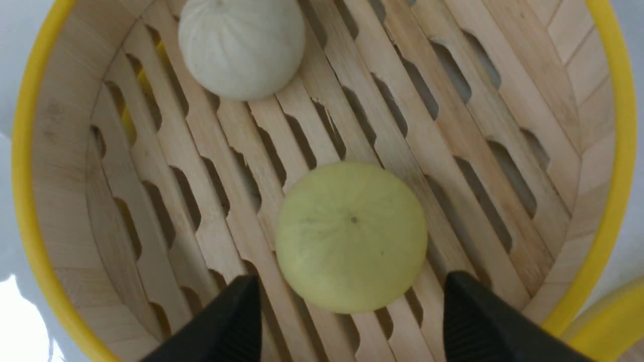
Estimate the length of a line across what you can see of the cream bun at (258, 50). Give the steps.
Actual span ≈ 5.0 cm
Edges: (180, 50), (304, 50)
Apparent span = 304 - 180 = 124 px
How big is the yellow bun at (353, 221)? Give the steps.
Actual span ≈ 5.5 cm
Edges: (340, 313), (363, 163)
Apparent span = √((363 - 340)² + (313 - 163)²) = 152 px
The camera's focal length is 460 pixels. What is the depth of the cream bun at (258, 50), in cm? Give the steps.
Depth = focal length · actual span / apparent span = 460 · 5.0 / 124 = 18.5 cm
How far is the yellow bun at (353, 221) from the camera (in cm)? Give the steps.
Depth = focal length · actual span / apparent span = 460 · 5.5 / 152 = 16.6 cm
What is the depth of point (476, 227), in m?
0.182
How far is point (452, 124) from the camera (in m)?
0.192
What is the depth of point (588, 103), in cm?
16.7
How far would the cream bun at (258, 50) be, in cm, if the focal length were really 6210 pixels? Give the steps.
Depth = focal length · actual span / apparent span = 6210 · 5.0 / 124 = 250.4 cm
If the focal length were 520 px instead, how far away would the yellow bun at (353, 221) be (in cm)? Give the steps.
Depth = focal length · actual span / apparent span = 520 · 5.5 / 152 = 18.8 cm
